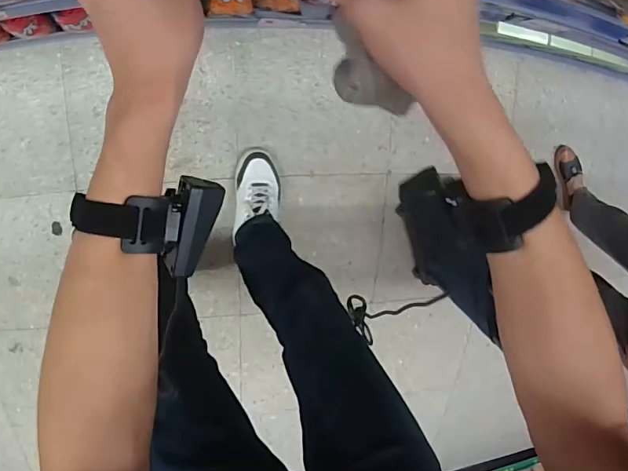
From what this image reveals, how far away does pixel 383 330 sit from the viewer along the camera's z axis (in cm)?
151.2

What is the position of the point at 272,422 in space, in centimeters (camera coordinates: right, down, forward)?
(-12.2, 59.5, 145.7)

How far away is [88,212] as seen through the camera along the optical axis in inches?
11.03

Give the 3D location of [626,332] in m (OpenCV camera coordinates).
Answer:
(0.756, 0.202, 0.955)

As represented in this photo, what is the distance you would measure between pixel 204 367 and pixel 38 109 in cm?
69.8

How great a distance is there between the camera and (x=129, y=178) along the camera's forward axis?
27.3 centimetres

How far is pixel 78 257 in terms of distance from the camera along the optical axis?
268mm

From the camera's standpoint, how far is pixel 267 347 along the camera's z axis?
1.329m

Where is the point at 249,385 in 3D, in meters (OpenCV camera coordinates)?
(-0.189, 0.452, 1.393)

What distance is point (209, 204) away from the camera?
33.4cm

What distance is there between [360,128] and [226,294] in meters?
0.558

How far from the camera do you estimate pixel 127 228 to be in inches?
10.84

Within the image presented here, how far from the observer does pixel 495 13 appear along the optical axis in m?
0.719

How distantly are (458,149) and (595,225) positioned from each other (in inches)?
49.97

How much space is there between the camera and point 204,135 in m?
1.118
